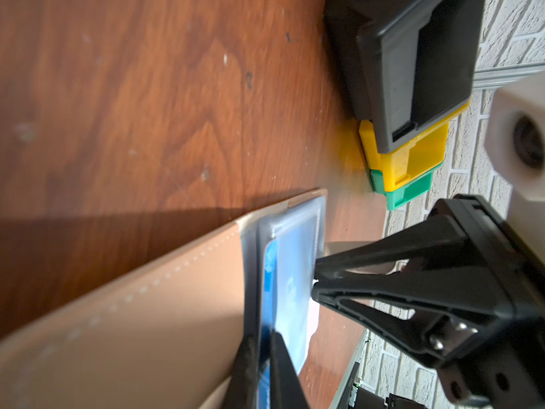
Verify: the point at 372,387 has smaller depth from the camera than the point at 479,353.
Answer: Nope
closer one? the point at 341,34 / the point at 424,130
Answer: The point at 341,34 is nearer the lens.
What's the range from the camera to the point at 383,64?
Answer: Depth: 11.5 centimetres.
what is distance of the point at 304,171 to the camera
Answer: Around 13.3 centimetres.
Find the depth of the point at 436,364.
Answer: Somewhere near 12.8 centimetres.
What's the straight distance from the point at 372,387 over to the point at 436,364?
Answer: About 80.9 centimetres.
